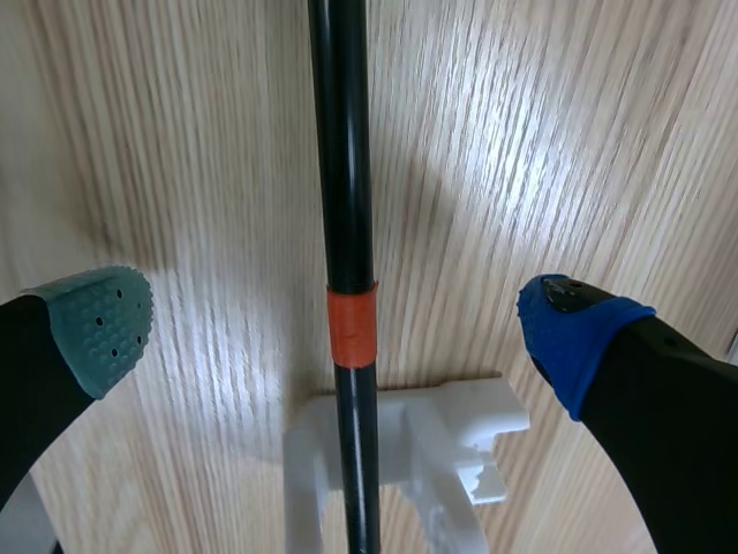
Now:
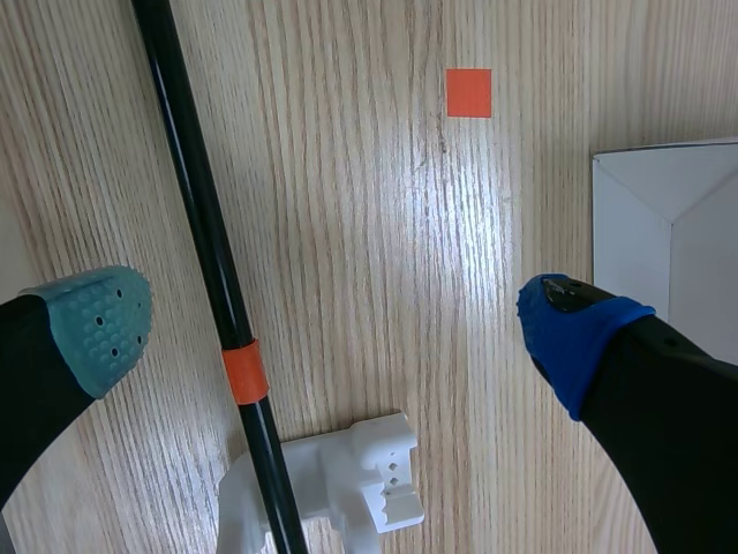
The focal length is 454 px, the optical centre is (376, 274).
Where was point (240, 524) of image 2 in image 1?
[312, 496]
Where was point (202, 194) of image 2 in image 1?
[349, 44]
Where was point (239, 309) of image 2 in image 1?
[366, 239]
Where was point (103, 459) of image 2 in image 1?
[138, 385]
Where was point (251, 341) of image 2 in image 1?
[370, 286]
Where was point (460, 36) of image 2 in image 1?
out of view
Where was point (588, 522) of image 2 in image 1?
hidden
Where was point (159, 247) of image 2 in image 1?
[246, 118]
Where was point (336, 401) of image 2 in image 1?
[433, 354]
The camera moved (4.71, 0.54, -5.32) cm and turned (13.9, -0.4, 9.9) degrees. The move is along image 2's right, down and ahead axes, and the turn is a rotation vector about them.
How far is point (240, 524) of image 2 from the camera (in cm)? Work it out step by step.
Same point in image 1: (312, 496)
Lens distortion: small
Corrected for the turn = (312, 496) rotated by (-13.9, 0.4, -9.9) degrees = (361, 663)
Parallax in y = 663 − 524 = 139 px
Pixels from centre = 663 − 274 = 389 px
Depth = (focal length × move down − pixels from centre × move ahead) / parallax = (454 × 0.54 − 389 × (-5.32)) / 139 = (245.16 − (-2069.48)) / 139 = 2314.64 / 139 = 16.7 cm
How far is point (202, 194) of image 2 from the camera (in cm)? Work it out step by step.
Same point in image 1: (349, 44)
Lens distortion: small
Corrected for the turn = (349, 44) rotated by (-13.9, 0.4, -9.9) degrees = (327, 176)
Parallax in x = 327 − 202 = 125 px
Pixels from centre = 327 − 376 = -49 px
Depth = (focal length × move right − pixels from centre × move ahead) / parallax = (454 × 4.71 − (-49) × (-5.32)) / 125 = (2138.34 − 260.68) / 125 = 1877.66 / 125 = 15.0 cm
